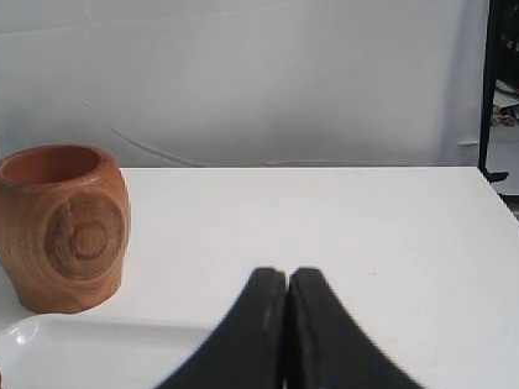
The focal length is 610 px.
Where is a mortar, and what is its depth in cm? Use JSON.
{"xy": [58, 225], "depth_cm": 43.0}
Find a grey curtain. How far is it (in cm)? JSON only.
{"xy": [231, 25], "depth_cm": 75.5}
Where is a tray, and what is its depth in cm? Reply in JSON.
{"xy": [120, 364], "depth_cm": 41.7}
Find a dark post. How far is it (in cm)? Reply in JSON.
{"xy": [493, 38], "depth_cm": 78.0}
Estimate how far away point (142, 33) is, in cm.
76.1
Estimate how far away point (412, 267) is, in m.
0.537
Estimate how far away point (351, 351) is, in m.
0.084
